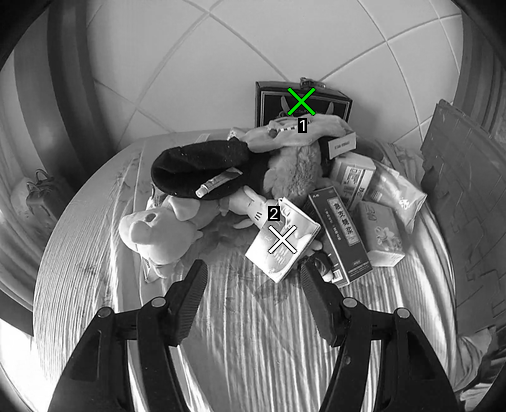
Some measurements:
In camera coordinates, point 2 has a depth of 28 cm.
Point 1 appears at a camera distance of 45 cm.
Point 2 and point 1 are 39 cm apart.
